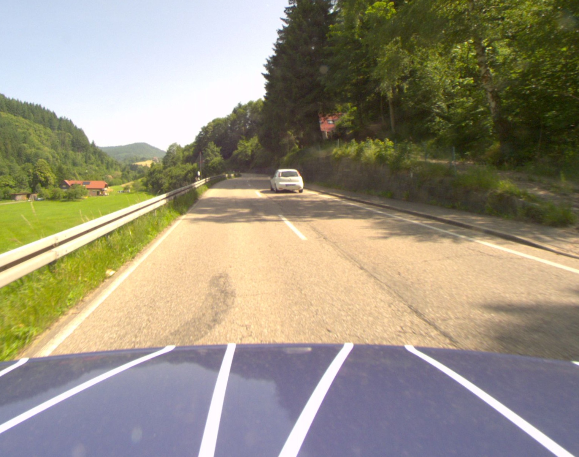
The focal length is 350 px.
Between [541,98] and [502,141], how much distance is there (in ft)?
7.07

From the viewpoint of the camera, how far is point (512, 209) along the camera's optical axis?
9.87m

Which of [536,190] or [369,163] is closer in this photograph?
[536,190]

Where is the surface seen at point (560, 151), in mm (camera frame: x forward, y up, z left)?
(14380, 3007, -9827)

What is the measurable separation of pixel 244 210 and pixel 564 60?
13.1 m

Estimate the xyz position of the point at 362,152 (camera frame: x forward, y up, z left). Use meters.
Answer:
(20.14, 4.40, -3.93)

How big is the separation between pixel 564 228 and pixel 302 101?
3019cm

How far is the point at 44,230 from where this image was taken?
179ft

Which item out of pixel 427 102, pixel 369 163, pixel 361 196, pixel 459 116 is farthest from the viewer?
pixel 427 102

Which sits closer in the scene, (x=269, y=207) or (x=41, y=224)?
(x=269, y=207)

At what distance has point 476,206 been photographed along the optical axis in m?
11.1

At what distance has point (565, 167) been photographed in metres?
12.9

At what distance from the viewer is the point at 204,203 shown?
646 inches

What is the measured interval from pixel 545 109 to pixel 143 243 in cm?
1481

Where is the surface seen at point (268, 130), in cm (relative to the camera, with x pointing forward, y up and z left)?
(7600, 2213, 493)

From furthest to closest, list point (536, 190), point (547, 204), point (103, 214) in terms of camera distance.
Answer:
point (103, 214), point (536, 190), point (547, 204)

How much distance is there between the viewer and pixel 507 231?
860 cm

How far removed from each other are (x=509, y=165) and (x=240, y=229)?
1106 cm

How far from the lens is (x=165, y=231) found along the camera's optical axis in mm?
9103

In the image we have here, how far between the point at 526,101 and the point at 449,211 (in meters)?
5.87

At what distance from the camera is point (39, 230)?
53.8 m

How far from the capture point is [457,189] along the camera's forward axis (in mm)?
11950

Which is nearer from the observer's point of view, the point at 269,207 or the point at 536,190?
the point at 536,190
